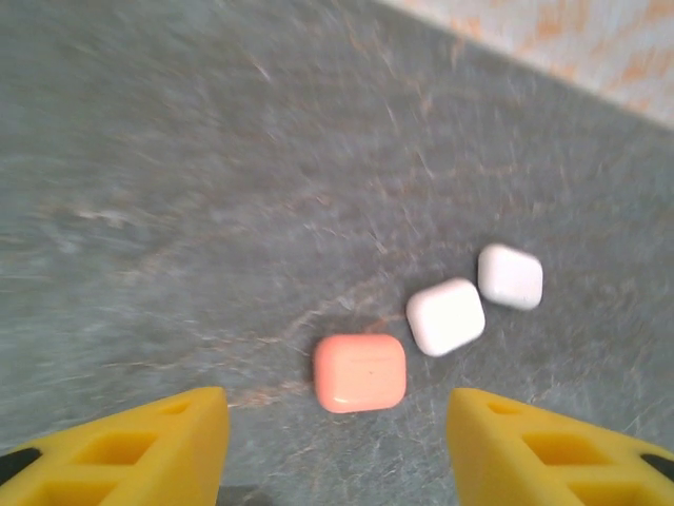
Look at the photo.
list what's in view salmon rounded case, two white rounded items, yellow gripper fingers, dark marbled surface
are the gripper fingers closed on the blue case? No, the case is salmon pink rather than blue, and the yellow fingers are open with nothing between them.
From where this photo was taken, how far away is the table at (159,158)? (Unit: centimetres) About 23.6 centimetres
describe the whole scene Three small rounded objects, one salmon pink and two white, sit in a diagonal row on a dark grey marbled surface. Two open yellow gripper fingers come in from the bottom corners. A pale area with orange-tan marks shows at the top right, out of focus.
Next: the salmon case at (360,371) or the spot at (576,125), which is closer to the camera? The salmon case at (360,371)
